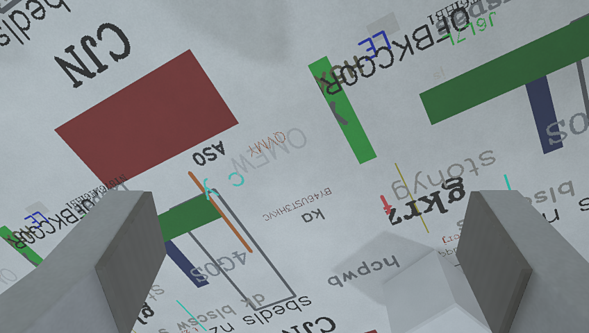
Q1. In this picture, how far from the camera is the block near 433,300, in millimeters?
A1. 168 mm

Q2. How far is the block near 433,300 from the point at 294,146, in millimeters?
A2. 90 mm

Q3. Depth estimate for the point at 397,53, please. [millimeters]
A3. 142 mm

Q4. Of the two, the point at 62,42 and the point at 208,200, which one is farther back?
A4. The point at 208,200

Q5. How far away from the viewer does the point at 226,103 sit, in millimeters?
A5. 154 mm

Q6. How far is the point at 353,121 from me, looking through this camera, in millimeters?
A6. 156 mm

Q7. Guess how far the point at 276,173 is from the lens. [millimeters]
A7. 169 mm

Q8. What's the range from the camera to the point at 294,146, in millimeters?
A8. 162 mm

